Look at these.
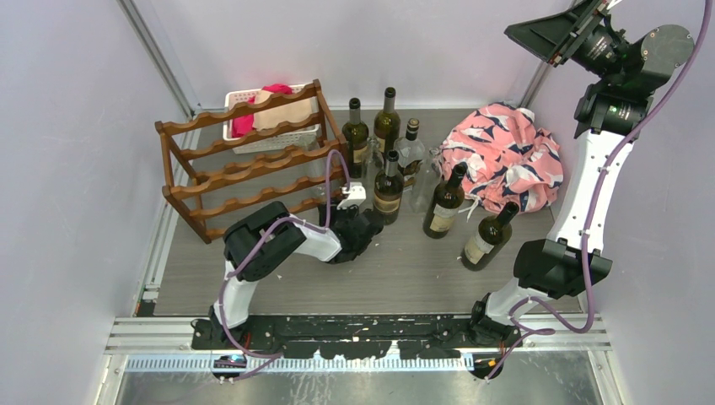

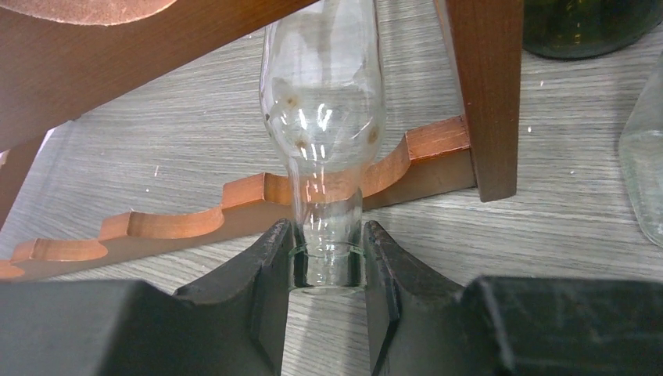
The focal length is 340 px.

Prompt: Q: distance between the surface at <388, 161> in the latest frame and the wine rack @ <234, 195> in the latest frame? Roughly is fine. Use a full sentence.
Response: Taking depth into account, the surface at <388, 161> in the latest frame and the wine rack @ <234, 195> in the latest frame are 8cm apart.

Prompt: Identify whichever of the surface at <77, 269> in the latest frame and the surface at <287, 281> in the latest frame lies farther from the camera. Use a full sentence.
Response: Of the surface at <77, 269> in the latest frame and the surface at <287, 281> in the latest frame, the more remote from the camera is the surface at <77, 269> in the latest frame.

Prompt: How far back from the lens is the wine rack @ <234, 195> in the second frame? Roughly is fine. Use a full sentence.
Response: The depth of the wine rack @ <234, 195> in the second frame is 17cm.

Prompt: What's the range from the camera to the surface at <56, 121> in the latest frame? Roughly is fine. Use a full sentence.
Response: Along the camera's viewing axis, the surface at <56, 121> in the latest frame is 11cm out.

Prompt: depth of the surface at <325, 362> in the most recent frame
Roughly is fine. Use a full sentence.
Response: The surface at <325, 362> in the most recent frame sits 15cm from the camera.

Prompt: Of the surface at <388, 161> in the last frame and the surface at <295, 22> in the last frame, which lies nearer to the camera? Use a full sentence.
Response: Weighing the surface at <388, 161> in the last frame against the surface at <295, 22> in the last frame for camera distance, the nearer is the surface at <295, 22> in the last frame.

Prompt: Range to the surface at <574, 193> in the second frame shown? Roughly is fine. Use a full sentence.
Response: The surface at <574, 193> in the second frame shown has a depth from the camera of 14cm.

